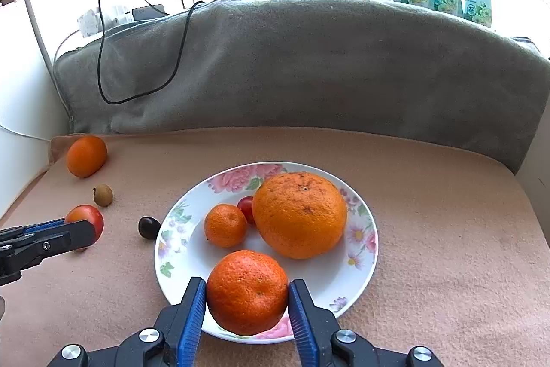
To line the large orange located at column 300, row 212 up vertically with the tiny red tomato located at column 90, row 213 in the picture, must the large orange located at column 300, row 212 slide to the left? yes
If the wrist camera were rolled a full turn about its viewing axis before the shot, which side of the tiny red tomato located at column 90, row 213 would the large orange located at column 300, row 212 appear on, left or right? right
